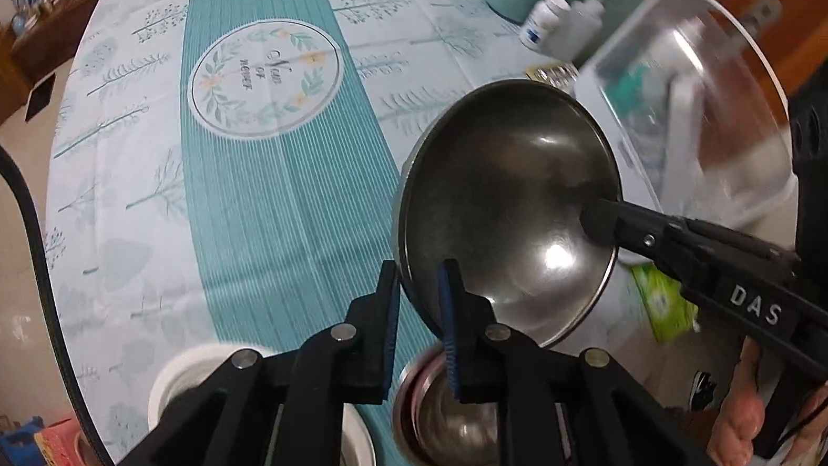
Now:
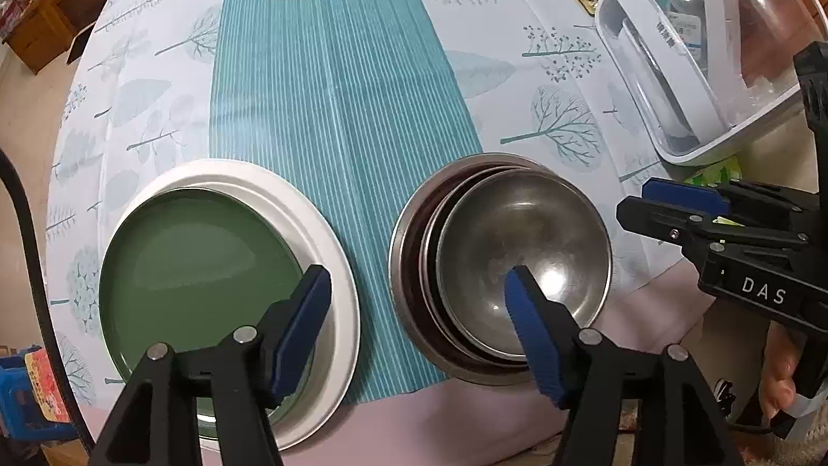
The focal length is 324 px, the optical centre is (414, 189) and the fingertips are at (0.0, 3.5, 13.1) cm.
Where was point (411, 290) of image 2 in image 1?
[405, 426]
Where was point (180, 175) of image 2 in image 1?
[198, 358]
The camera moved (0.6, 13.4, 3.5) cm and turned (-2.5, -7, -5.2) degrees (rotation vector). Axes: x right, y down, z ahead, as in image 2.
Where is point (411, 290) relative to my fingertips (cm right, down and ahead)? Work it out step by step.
Same point in image 1: (405, 426)
Lens distortion: too large to triangulate
Depth by eye ≈ 17.4 cm
Right of the camera ≈ -0.2 cm
Down from the camera ≈ 5.6 cm
Offset = (right, down, depth) − fingertips = (-0.2, 5.6, 17.4) − (0.0, 3.5, 13.1) = (-0.2, 2.1, 4.3) cm
Between the fingers? no
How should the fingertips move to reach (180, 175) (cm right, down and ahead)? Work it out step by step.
Same point in image 1: (198, 358)
Lens distortion: too large to triangulate
Depth by eye ≈ 20.5 cm
Right of the camera ≈ -18.4 cm
Down from the camera ≈ -1.1 cm
Offset = (right, down, depth) − fingertips = (-18.4, -1.1, 20.5) − (0.0, 3.5, 13.1) = (-18.4, -4.6, 7.4) cm
Between the fingers? no
